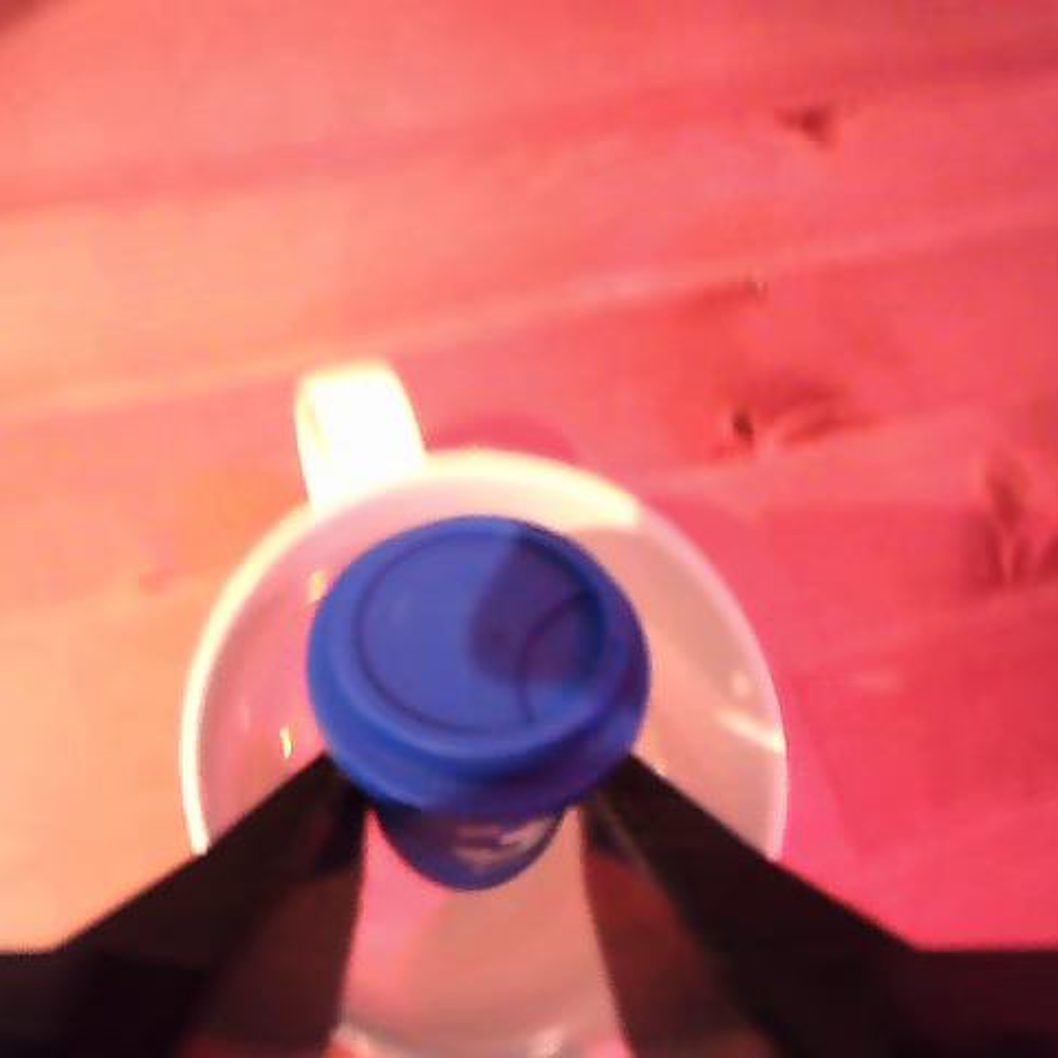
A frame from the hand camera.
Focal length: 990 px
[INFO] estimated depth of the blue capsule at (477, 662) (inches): 3.8
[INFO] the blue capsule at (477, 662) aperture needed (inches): 1.3
